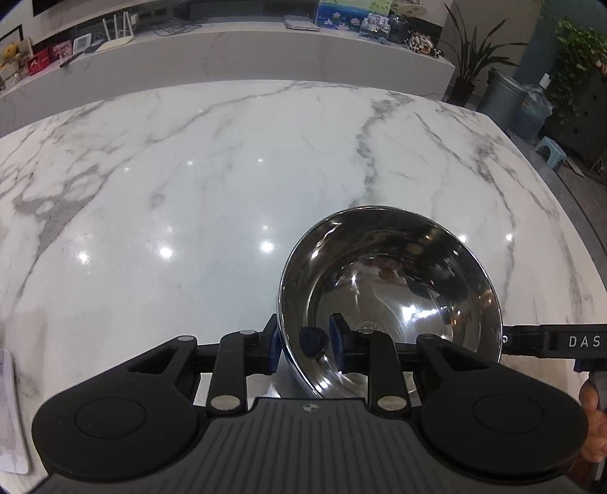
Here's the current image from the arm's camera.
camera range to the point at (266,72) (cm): 108.3
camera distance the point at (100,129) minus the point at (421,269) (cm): 9.4
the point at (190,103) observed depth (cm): 32.2
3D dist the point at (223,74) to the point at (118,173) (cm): 110.5
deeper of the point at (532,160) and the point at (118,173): point at (532,160)
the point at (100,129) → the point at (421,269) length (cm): 41.1
